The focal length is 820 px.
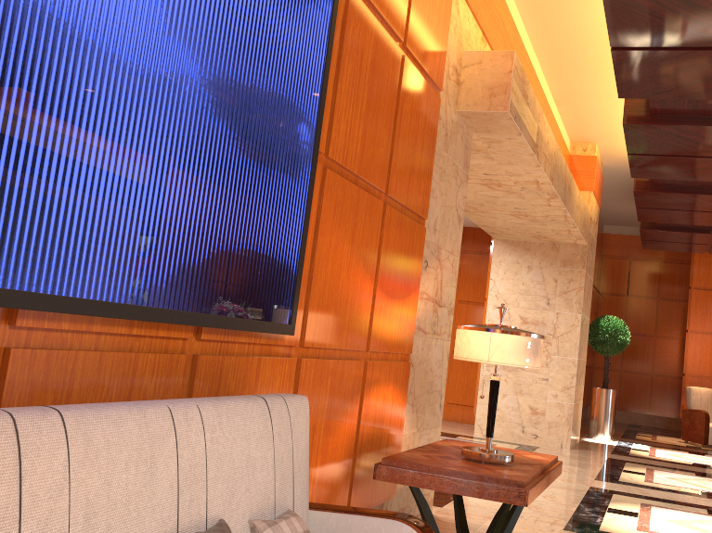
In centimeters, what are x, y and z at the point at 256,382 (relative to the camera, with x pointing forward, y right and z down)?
(303, -36, 42)

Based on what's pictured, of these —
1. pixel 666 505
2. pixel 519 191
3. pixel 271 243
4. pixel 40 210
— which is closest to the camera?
pixel 40 210

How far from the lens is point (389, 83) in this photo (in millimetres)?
4075

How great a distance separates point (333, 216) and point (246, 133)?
94cm

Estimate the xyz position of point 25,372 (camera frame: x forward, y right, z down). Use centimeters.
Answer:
(195, -76, 24)

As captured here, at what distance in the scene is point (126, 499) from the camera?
1.86 m

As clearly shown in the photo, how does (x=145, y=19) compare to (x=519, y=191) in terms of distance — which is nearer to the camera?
(x=145, y=19)

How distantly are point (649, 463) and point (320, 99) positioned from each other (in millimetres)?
8723

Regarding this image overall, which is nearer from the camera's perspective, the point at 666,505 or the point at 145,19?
the point at 145,19

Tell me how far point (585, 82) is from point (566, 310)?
11.5 feet

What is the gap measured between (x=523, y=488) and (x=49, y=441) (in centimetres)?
248

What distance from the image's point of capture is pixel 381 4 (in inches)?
153

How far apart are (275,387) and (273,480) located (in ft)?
2.26

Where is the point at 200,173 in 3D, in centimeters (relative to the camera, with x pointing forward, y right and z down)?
(246, -46, -28)

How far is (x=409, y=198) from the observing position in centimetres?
454

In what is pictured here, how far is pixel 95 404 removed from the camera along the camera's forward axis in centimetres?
188

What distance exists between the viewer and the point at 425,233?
489 cm

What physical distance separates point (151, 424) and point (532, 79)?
6784 millimetres

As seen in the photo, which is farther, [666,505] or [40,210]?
[666,505]

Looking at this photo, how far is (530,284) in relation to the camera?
445 inches

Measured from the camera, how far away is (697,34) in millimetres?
5036

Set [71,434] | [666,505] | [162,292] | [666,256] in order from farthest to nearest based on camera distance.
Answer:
[666,256], [666,505], [162,292], [71,434]

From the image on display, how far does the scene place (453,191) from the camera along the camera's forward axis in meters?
5.59
